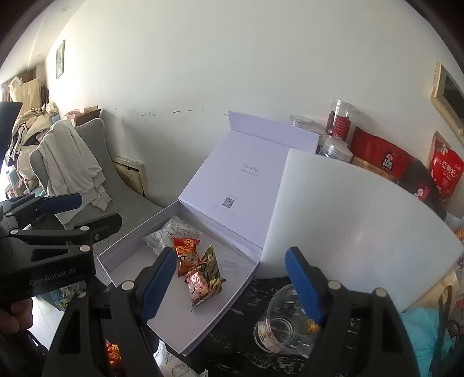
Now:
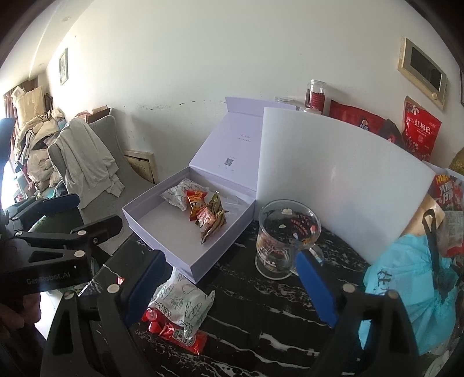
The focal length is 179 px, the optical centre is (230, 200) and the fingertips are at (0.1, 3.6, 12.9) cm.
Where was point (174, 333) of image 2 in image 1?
out of view
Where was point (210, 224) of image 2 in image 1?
[203, 294]
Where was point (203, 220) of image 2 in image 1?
[194, 287]
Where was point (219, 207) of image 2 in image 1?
[214, 269]
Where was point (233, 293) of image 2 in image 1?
[227, 367]
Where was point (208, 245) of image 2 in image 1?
[199, 315]
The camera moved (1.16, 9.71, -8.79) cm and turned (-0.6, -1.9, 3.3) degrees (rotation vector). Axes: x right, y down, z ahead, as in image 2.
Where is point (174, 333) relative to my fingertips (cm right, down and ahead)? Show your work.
Same point in image 1: out of view, so can't triangulate
Estimated depth ~ 20.3 cm
Right of the camera ~ -8.3 cm
Down from the camera ~ 19.9 cm
Offset = (right, down, depth) - fingertips = (-8.3, 19.9, 20.3) - (0.1, 3.6, 12.9) = (-8.4, 16.3, 7.4) cm
Would closing now pinch that exact spot? no
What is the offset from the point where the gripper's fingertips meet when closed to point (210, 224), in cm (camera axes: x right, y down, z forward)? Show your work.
Same point in image 1: (203, 294)
Lens distortion: too large to triangulate
Estimated depth ~ 33.5 cm
Right of the camera = (x - centre x) * depth / focal length = (210 - 230) * 33.5 / 179 = -3.7 cm
Down from the camera = (y - centre y) * depth / focal length = (224 - 200) * 33.5 / 179 = 4.5 cm
Offset = (right, down, depth) - fingertips = (-3.7, 4.5, 33.5) - (0.1, 3.6, 12.9) = (-3.8, 0.9, 20.6) cm
Would closing now pinch that exact spot? no
